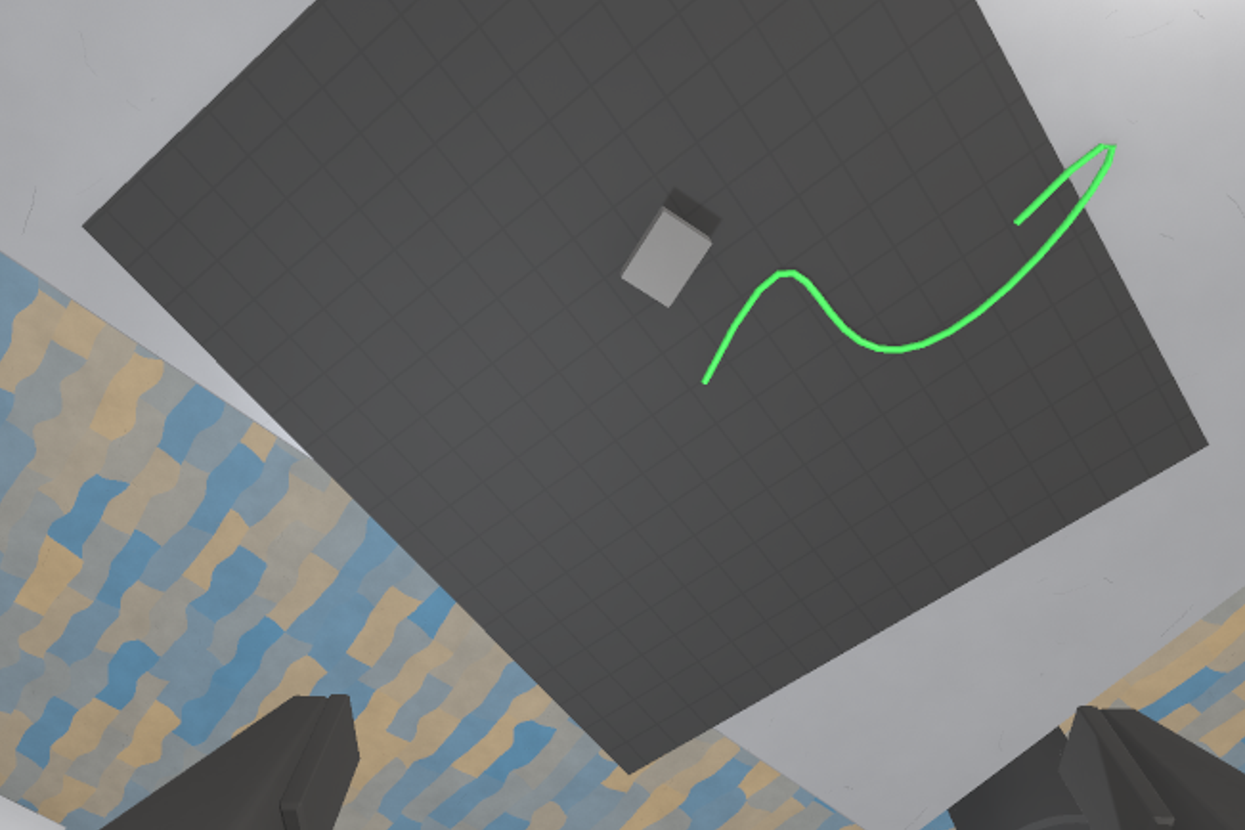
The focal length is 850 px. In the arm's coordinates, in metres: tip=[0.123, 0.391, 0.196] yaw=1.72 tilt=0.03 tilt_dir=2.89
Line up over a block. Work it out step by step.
Block: at (666, 257)
Going straight down, the gripper lands at: (650, 266)
Offset right in the image ~ 0.007 m
Offset up in the image ~ 0.003 m
Image right, in the arm's axes = (cos(yaw), sin(yaw)) = (cos(1.72), sin(1.72)) = (-0.149, 0.989)
Image up, in the arm's axes = (-sin(yaw), cos(yaw)) = (-0.989, -0.149)
Move = offset right * image right + offset up * image up = 0.007 * (-0.149, 0.989) + 0.003 * (-0.989, -0.149) = (-0.004, 0.006) m
Goal = tip + move = (0.123, 0.391) + (-0.004, 0.006) = (0.119, 0.397) m
Length of the move = sqrt((-0.004)**2 + 0.006**2) = 0.007 m
Lined up before the move (within 0.02 m)? 0.007 < 0.02, so yes
